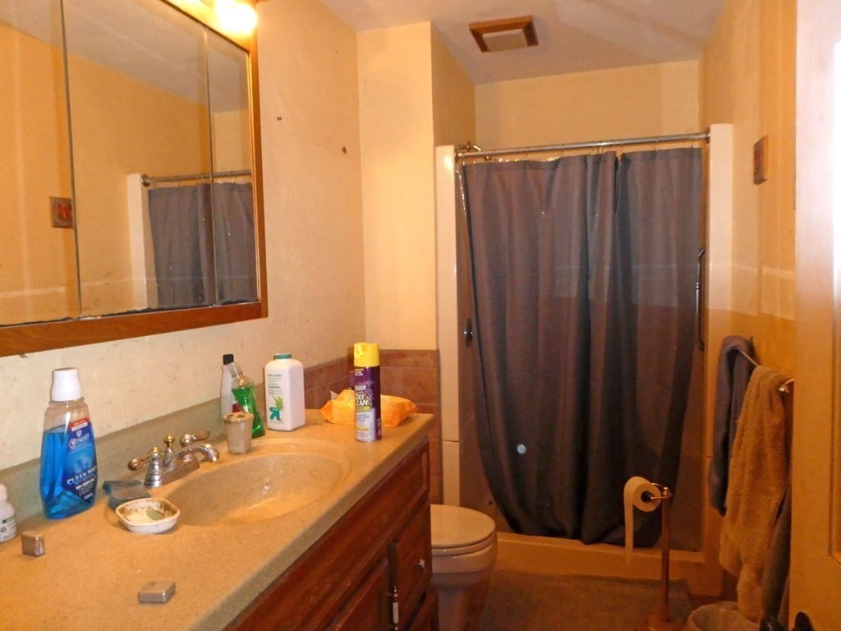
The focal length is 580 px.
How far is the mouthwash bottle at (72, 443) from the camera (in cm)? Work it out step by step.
Edges: (69, 367), (69, 516)
True span ≈ 28.0 cm
Span in pixels = 516 − 367 = 149 px
Depth = focal length × true span / span in pixels = 580 × 28.0 / 149 = 109.0 cm
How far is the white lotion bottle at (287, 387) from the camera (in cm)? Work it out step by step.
Edges: (282, 353), (286, 431)
True span ≈ 22.1 cm
Span in pixels = √((286 − 282)² + (431 − 353)²) = 78 px
Depth = focal length × true span / span in pixels = 580 × 22.1 / 78 = 164.3 cm
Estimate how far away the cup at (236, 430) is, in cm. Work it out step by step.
Edges: (238, 411), (238, 455)
True span ≈ 10.6 cm
Span in pixels = 455 − 411 = 44 px
Depth = focal length × true span / span in pixels = 580 × 10.6 / 44 = 139.7 cm
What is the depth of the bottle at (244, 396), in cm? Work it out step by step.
Edges: (234, 362), (252, 438)
True span ≈ 21.0 cm
Span in pixels = √((252 − 234)² + (438 − 362)²) = 78 px
Depth = focal length × true span / span in pixels = 580 × 21.0 / 78 = 156.2 cm
